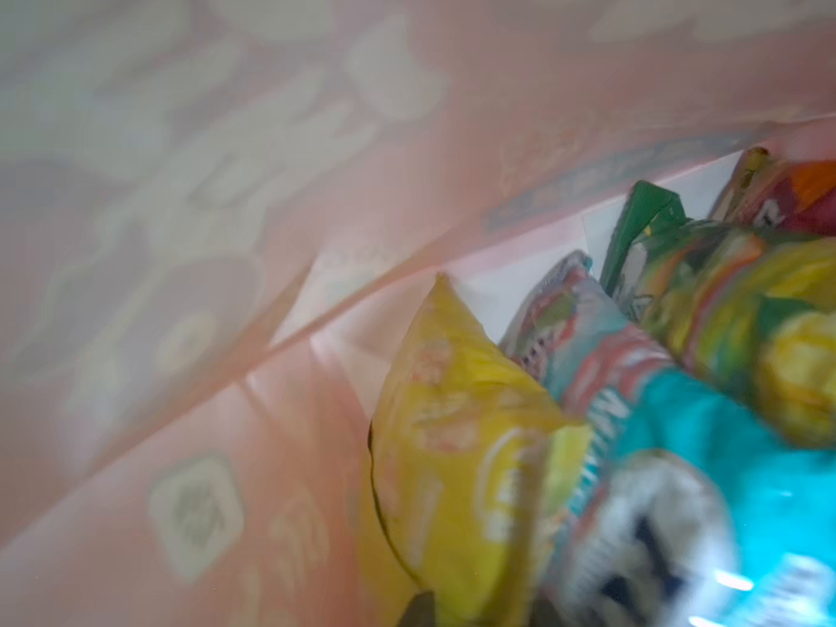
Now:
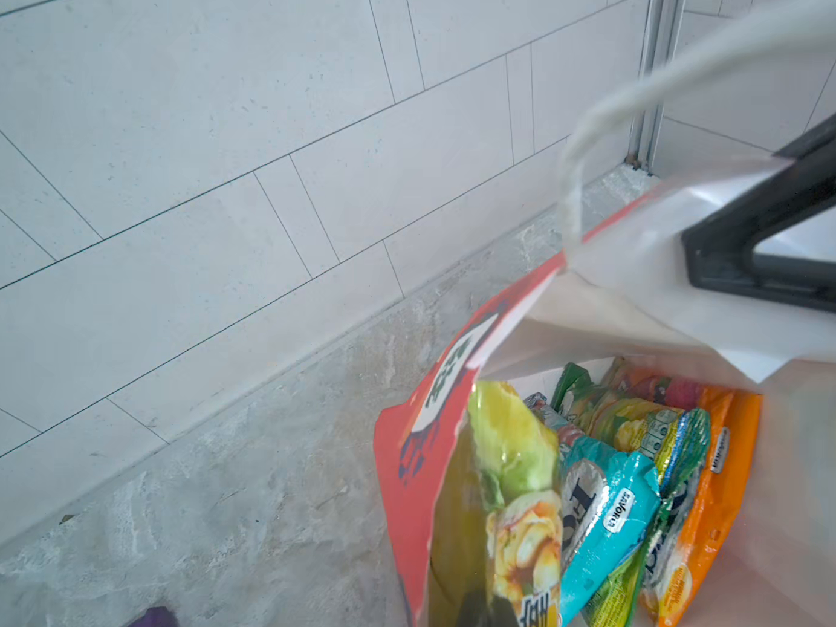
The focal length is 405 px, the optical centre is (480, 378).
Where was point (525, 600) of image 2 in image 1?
moved
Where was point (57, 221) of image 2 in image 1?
out of view
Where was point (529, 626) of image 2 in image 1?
moved
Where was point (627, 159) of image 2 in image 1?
out of view
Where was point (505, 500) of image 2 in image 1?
moved
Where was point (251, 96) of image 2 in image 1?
out of view
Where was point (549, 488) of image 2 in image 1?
moved
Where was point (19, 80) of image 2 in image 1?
out of view
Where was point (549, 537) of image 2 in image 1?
moved
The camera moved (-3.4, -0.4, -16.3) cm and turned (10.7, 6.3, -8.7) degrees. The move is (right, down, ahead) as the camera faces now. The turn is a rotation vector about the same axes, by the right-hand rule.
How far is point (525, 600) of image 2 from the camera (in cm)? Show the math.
In image 1: it moved, so can't triangulate
Depth by eye: about 9.4 cm
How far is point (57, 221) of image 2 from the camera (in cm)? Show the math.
In image 1: out of view, so can't triangulate
Depth by eye: about 32.9 cm
